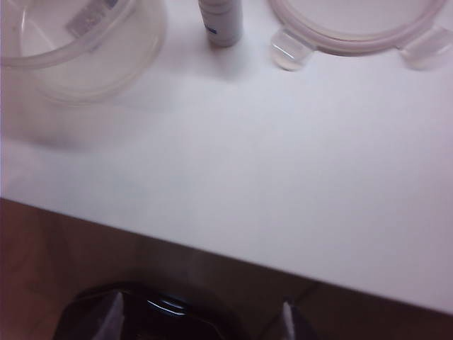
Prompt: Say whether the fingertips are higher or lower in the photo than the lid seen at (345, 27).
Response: lower

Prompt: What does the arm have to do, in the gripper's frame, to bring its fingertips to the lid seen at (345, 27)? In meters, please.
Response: 0.099 m to the right, 0.041 m up, 0.229 m forward

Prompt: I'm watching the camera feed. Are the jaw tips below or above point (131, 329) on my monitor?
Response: above

